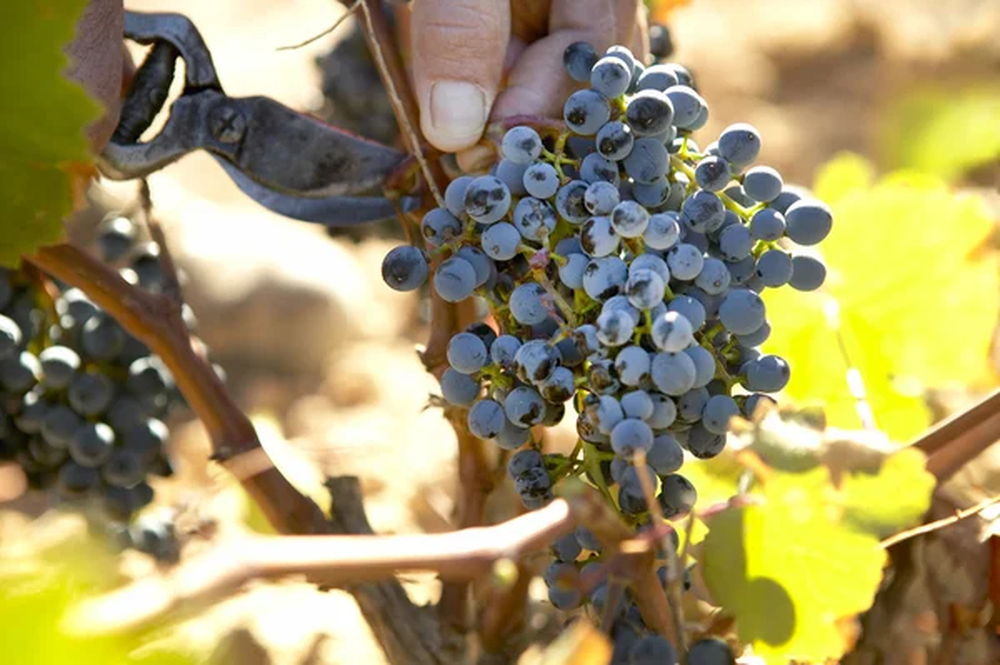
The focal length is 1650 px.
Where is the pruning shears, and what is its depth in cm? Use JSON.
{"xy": [245, 135], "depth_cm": 61.1}
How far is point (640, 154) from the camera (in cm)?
51.9
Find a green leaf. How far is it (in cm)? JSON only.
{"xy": [892, 299], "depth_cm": 67.1}
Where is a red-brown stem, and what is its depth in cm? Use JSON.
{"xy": [189, 379], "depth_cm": 65.0}
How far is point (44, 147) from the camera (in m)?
0.546
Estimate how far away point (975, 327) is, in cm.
65.3
